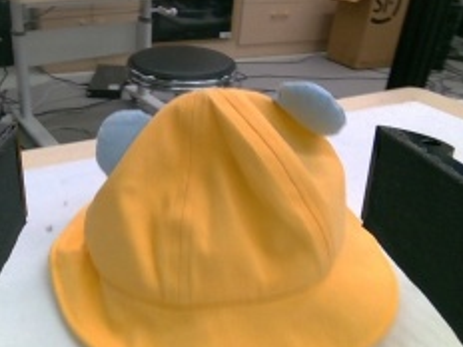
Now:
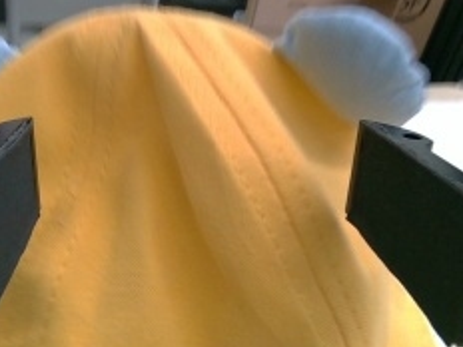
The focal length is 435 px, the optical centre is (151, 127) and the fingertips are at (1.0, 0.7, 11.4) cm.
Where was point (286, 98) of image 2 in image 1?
[281, 124]
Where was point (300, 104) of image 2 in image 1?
[288, 126]
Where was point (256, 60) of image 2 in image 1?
[265, 108]
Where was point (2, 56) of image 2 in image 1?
[144, 119]
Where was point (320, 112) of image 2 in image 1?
[299, 129]
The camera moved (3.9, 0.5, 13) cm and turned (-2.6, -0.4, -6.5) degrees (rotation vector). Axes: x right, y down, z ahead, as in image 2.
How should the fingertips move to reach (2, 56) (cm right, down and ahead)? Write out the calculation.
In image 1: (144, 119)
Lens distortion: small
With the camera's turn undone = (144, 119) rotated by (2.6, 0.4, 6.5) degrees = (149, 99)
Disparity in x = 149 - 2 = 147 px
Pixels from centre = 149 - 151 = -2 px
Depth = (focal length × move right - pixels from centre × move ahead) / disparity = (435 × 3.9 - (-2) × 13) / 147 = (1696.5 - (-26)) / 147 = 1722.5 / 147 = 11.7 cm
Right of the camera = (x - centre x) × depth / focal length = (2 - 151) × 11.7 / 435 = -4.0 cm
Down from the camera = (y - centre y) × depth / focal length = (56 - 127) × 11.7 / 435 = -1.9 cm
Offset = (right, down, depth) - fingertips = (-4.0, -1.9, 11.7) - (1.0, 0.7, 11.4) = (-5.0, -2.6, 0.3) cm
Would the fingertips close on that exact spot? no
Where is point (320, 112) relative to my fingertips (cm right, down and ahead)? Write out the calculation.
In image 1: (299, 129)
Lens distortion: small, but the point shifts too little to triangulate reliably
Estimated depth ≈ 11.0 cm
Right of the camera = (x - centre x) × depth / focal length = (320 - 151) × 11.0 / 435 = 4.3 cm
Down from the camera = (y - centre y) × depth / focal length = (112 - 127) × 11.0 / 435 = -0.4 cm
Offset = (right, down, depth) - fingertips = (4.3, -0.4, 11.0) - (1.0, 0.7, 11.4) = (3.3, -1.1, -0.4) cm
Would the fingertips close on that exact spot? maybe
